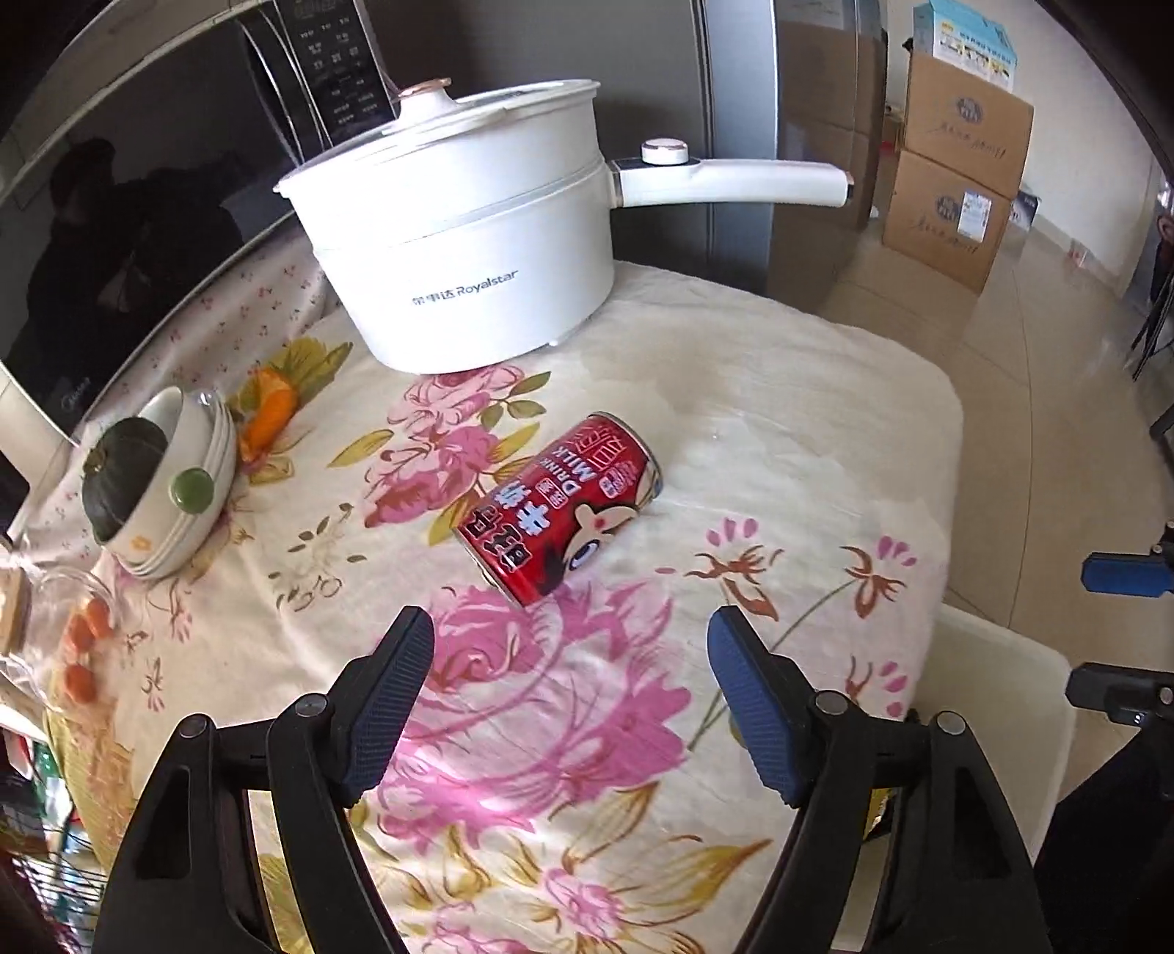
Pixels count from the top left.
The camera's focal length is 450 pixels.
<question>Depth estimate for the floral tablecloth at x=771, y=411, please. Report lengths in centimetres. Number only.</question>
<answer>24.7</answer>
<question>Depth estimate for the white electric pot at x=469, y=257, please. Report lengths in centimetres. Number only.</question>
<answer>22.2</answer>
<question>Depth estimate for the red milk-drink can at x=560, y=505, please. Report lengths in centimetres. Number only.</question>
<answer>17.9</answer>
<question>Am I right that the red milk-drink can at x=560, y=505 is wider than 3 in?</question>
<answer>no</answer>
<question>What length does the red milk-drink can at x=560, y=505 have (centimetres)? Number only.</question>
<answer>8.6</answer>
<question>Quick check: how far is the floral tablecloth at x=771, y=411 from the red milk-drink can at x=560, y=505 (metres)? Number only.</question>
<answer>0.151</answer>
